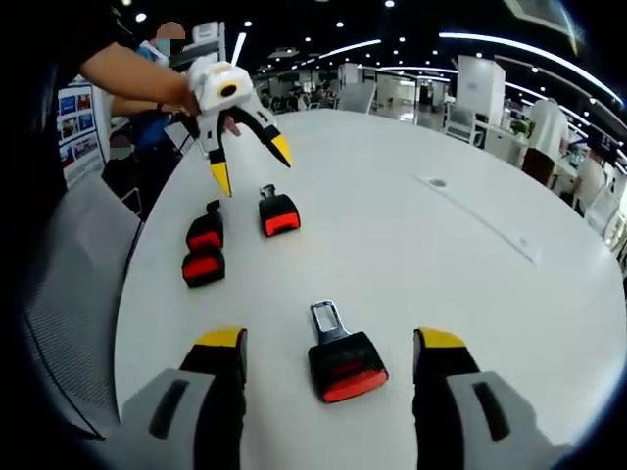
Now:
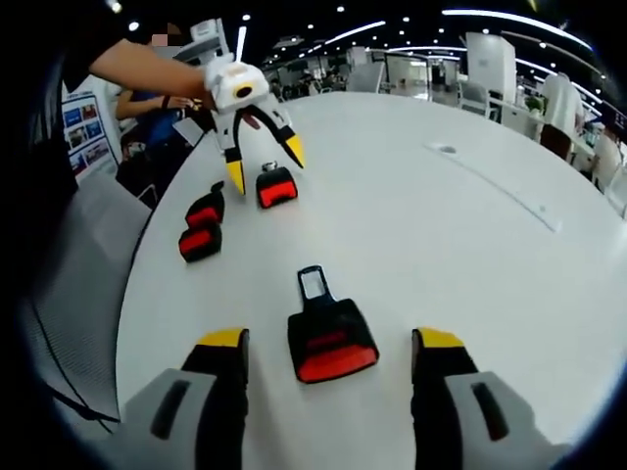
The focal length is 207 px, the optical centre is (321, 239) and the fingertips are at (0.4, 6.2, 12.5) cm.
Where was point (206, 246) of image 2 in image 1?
[211, 274]
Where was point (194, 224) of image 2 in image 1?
[196, 248]
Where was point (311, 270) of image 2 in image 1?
[322, 305]
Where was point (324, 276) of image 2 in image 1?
[335, 310]
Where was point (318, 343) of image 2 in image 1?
[336, 370]
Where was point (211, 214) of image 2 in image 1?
[213, 239]
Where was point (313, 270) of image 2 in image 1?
[325, 305]
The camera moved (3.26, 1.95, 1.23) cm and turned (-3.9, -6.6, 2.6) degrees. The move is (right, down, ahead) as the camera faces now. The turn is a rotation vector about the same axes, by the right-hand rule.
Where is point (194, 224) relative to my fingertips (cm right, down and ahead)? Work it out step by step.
In image 1: (196, 248)
Lens distortion: noticeable, but triangulation still works here
With the camera's turn undone = (196, 248) rotated by (3.9, 6.6, -2.6) degrees = (227, 239)
Parallax in x = 227 − 194 = 33 px
Pixels from centre = 227 − 321 = -94 px
Depth = (focal length × move right − pixels from centre × move ahead) ÷ parallax = (207 × 3.26 − (-94) × 1.23) ÷ 33 = (674.82 − (-115.62)) ÷ 33 = 790.44 ÷ 33 = 24.0 cm
Right of the camera ≈ -17.0 cm
Down from the camera ≈ -2.0 cm
Offset = (right, down, depth) − fingertips = (-17.0, -2.0, 24.0) − (0.4, 6.2, 12.5) = (-17.4, -8.2, 11.5) cm
Would closing now pinch that exact spot? no
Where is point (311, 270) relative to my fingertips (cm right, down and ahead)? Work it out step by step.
In image 1: (322, 305)
Lens distortion: small
With the camera's turn undone = (322, 305) rotated by (3.9, 6.6, -2.6) degrees = (348, 290)
Parallax in x = 348 − 311 = 37 px
Pixels from centre = 348 − 321 = 27 px
Depth = (focal length × move right − pixels from centre × move ahead) ÷ parallax = (207 × 3.26 − 27 × 1.23) ÷ 37 = (674.82 − 33.21) ÷ 37 = 641.61 ÷ 37 = 17.3 cm
Right of the camera = (x − centre x) × depth ÷ focal length = (311 − 321) × 17.3 ÷ 207 = -0.8 cm
Down from the camera = (y − centre y) × depth ÷ focal length = (270 − 239) × 17.3 ÷ 207 = 2.6 cm
Offset = (right, down, depth) − fingertips = (-0.8, 2.6, 17.3) − (0.4, 6.2, 12.5) = (-1.2, -3.6, 4.8) cm
Would closing now pinch that exact spot? no
